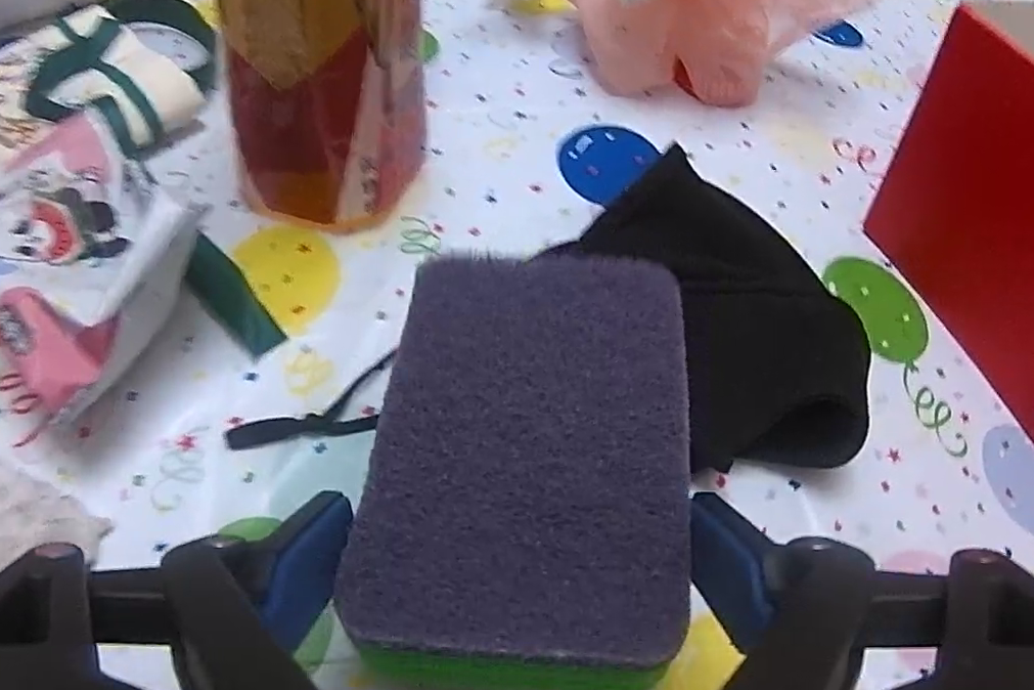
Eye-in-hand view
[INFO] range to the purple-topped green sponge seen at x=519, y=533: 138 mm.
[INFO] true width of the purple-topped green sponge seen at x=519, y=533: 63 mm.
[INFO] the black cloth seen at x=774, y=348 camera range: 214 mm.
